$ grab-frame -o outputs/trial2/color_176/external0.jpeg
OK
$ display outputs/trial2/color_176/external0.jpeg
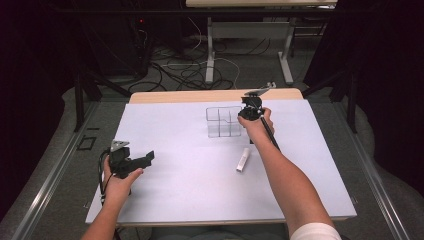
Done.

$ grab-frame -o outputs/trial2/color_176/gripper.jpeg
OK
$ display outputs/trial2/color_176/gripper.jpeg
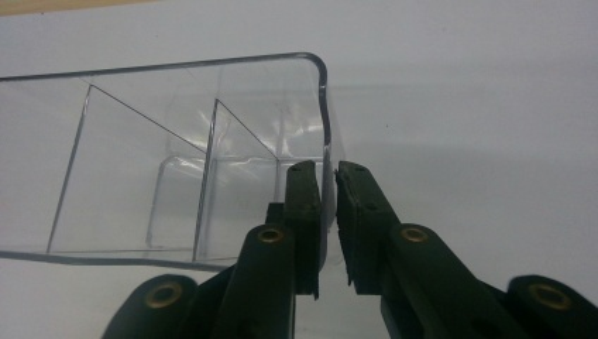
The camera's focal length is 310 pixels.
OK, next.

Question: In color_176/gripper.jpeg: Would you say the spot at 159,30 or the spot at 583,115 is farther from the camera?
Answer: the spot at 159,30

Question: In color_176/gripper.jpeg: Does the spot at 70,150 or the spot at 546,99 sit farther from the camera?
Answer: the spot at 70,150

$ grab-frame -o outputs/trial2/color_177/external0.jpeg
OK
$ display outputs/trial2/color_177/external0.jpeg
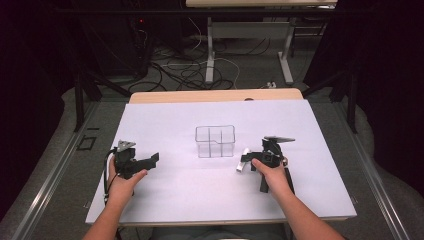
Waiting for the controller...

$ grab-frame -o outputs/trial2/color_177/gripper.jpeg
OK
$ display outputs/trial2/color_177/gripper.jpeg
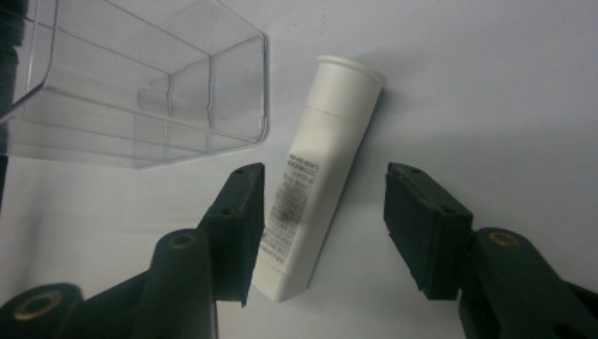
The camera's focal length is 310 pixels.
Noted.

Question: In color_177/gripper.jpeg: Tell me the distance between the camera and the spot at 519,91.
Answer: 9.5 centimeters

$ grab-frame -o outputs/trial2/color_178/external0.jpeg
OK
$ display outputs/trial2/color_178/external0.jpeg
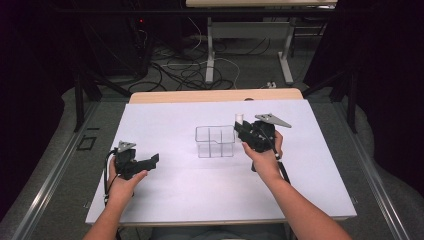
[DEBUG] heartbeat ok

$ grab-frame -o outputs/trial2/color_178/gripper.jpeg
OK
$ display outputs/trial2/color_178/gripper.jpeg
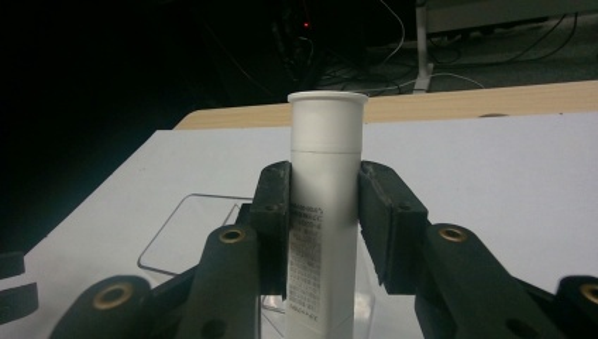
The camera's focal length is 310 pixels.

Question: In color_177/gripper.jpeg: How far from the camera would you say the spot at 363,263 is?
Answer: 11.8 centimeters

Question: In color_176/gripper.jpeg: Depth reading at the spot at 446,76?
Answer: 17.7 centimeters

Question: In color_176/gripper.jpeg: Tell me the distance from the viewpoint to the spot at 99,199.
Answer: 21.5 centimeters

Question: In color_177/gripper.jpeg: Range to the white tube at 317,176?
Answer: 11.1 centimeters

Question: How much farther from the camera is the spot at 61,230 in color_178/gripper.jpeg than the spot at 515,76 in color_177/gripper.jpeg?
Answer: 33.1 centimeters

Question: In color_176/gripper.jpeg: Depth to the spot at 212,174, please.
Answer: 19.8 centimeters

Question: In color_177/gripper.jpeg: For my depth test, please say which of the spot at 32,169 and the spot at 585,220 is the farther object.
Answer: the spot at 32,169

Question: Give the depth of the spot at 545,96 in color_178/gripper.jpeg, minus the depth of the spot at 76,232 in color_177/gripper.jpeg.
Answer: 10.4 centimeters

